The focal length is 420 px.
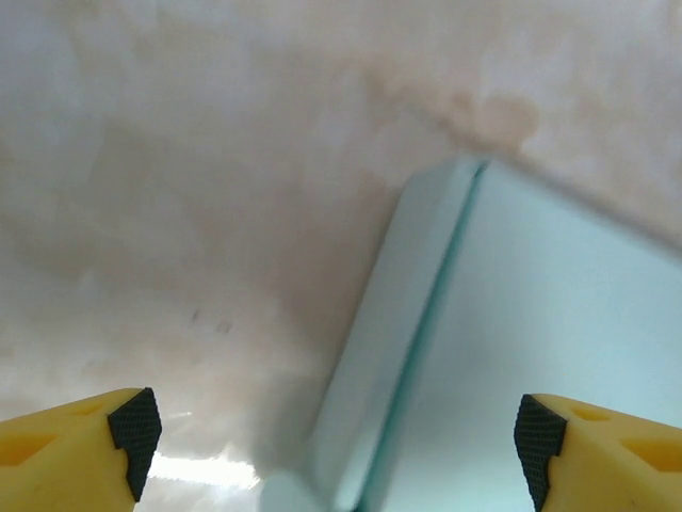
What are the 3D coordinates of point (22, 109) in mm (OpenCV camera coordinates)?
(-93, -45, 124)

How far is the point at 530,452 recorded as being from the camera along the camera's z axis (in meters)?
0.089

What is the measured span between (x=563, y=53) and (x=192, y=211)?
0.529 ft

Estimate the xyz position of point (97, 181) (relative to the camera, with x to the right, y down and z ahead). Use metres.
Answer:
(-0.074, -0.024, 0.130)

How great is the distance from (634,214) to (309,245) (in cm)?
14.6

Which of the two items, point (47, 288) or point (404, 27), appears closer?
point (47, 288)

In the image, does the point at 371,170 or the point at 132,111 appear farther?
the point at 371,170

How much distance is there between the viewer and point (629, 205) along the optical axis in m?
0.182

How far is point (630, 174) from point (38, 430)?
22.2 cm

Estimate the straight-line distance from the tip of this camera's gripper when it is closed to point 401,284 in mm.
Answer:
50

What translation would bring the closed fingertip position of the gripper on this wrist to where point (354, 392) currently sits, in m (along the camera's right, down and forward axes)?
(0.006, 0.008, 0.041)

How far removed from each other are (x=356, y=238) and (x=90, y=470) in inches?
4.11

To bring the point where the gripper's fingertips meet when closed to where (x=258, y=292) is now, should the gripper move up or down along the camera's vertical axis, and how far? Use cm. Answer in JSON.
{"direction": "up", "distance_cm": 2.3}

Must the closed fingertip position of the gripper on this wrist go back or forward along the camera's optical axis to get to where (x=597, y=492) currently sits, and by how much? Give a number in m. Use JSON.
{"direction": "back", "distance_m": 0.027}

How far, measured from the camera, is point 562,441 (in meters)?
0.077

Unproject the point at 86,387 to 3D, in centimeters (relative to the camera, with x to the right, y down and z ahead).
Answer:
(-7.8, 4.0, 13.0)

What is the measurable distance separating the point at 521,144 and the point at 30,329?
0.186 m

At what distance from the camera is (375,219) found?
15.3 centimetres

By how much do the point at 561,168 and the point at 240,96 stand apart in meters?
0.131

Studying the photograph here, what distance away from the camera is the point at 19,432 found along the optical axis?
7.1 cm

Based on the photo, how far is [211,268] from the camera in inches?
5.48

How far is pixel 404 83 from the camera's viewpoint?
0.507ft

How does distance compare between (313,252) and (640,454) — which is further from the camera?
(313,252)

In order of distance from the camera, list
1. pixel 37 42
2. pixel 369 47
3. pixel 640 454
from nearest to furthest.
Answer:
pixel 640 454 < pixel 37 42 < pixel 369 47

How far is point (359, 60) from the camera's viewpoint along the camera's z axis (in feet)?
0.492

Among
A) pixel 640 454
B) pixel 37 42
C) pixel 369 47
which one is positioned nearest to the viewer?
pixel 640 454

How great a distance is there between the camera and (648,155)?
18.4 cm
